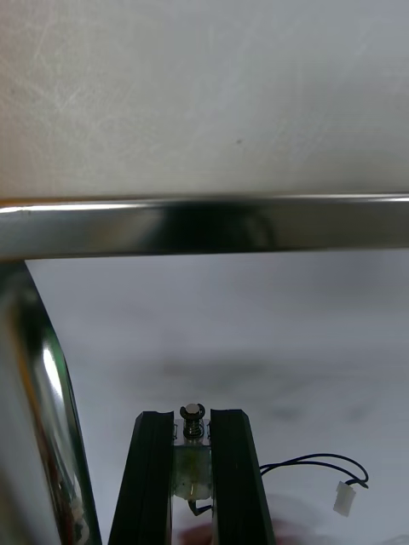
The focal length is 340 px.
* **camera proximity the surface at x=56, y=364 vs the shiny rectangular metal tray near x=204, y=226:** The shiny rectangular metal tray near x=204, y=226
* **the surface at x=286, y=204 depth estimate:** 7 cm
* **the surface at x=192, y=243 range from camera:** 7 cm
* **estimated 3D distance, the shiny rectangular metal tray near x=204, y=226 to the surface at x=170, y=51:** 5 cm
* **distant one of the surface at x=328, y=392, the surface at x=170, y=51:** The surface at x=328, y=392
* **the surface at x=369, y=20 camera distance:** 8 cm
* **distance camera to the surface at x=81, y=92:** 8 cm
